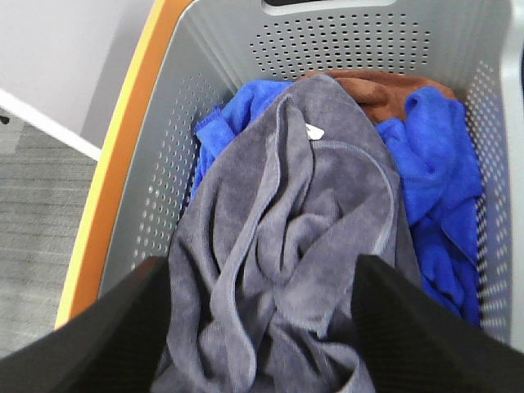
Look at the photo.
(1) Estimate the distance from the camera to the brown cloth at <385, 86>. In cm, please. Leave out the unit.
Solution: 40.4
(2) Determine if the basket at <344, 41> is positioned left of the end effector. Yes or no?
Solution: No
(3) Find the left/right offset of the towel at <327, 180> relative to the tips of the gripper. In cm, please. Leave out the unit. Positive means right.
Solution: 5.6
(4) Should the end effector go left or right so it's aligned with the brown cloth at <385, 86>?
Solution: right
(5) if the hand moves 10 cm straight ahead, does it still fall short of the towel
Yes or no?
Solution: Yes
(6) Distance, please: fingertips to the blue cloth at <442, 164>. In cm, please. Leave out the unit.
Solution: 24.6
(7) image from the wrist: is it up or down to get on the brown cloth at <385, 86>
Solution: up
